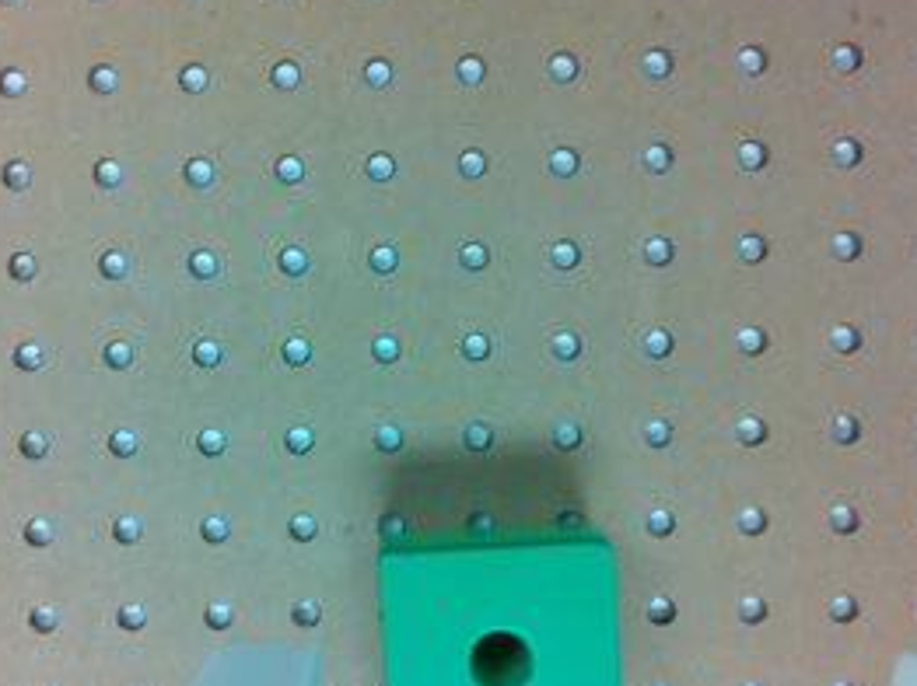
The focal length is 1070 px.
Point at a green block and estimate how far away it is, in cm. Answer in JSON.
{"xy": [502, 649], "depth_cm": 29.3}
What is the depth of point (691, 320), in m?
0.30
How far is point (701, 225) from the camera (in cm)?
29.3
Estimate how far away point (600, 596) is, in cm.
27.2
